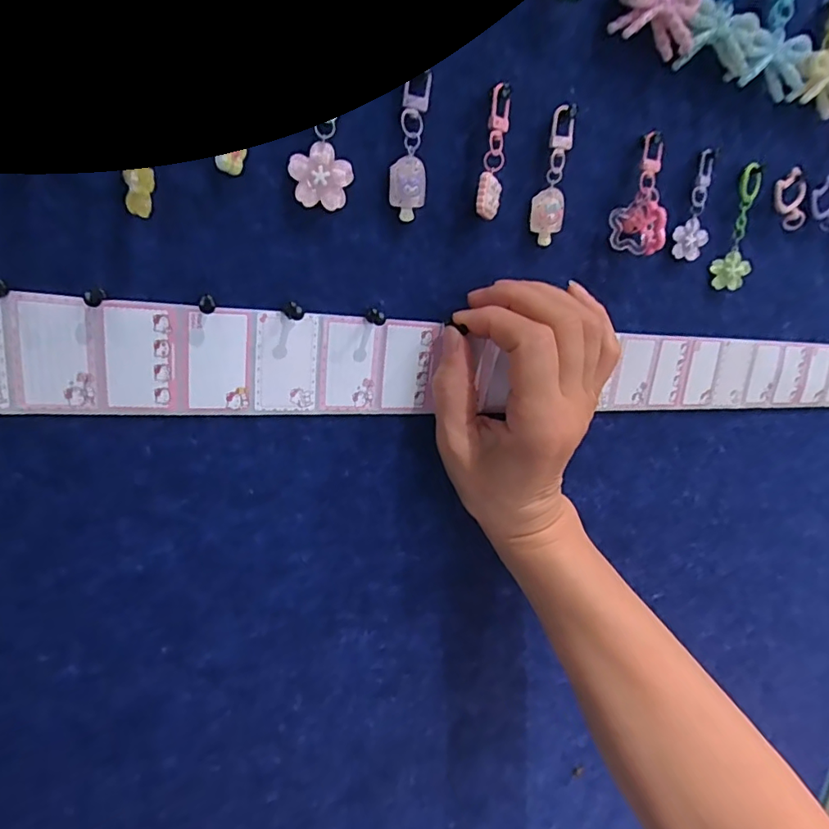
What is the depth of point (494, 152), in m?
0.262
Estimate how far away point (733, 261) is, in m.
0.346
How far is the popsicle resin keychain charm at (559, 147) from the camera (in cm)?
28.8
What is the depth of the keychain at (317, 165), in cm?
24.3
